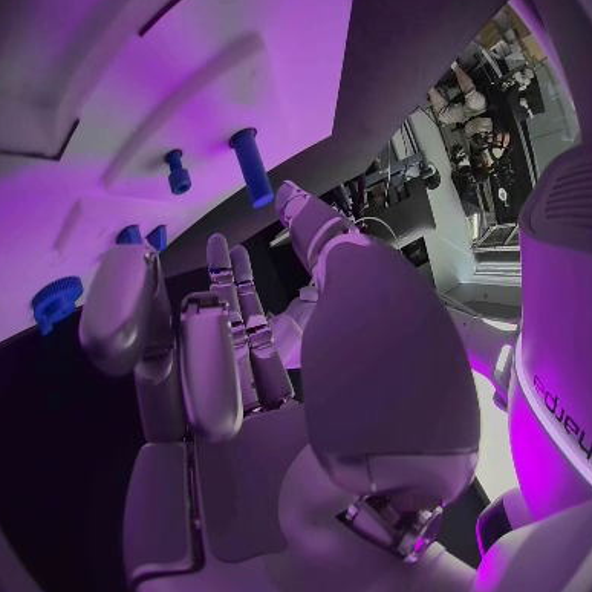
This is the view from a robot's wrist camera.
larger camera distance point (245, 72) or the peg at (250, 165):
the peg at (250, 165)
estimated depth of point (401, 204):
51 inches
